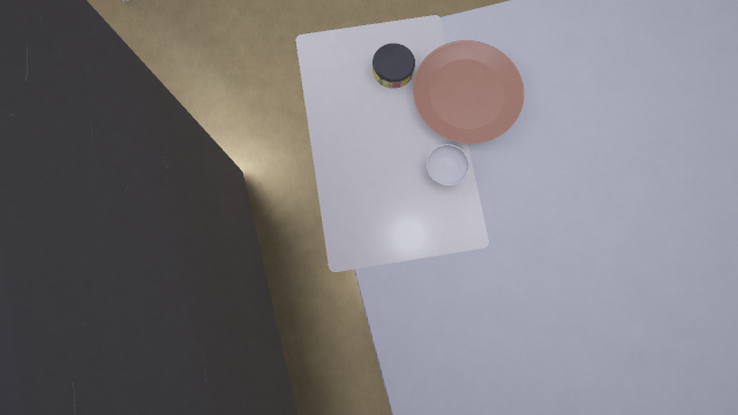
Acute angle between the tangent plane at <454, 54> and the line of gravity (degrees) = 72
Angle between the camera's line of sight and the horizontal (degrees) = 78
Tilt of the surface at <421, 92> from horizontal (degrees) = 20
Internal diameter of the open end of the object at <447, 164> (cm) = 7.9
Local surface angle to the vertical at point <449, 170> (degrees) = 89
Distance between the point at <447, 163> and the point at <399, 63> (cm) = 21.8
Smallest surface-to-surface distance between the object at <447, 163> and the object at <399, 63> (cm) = 14.9
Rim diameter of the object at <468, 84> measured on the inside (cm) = 21.9
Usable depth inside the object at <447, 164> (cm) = 1.9
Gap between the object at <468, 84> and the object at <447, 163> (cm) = 1.0
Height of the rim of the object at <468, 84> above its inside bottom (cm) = 1.3
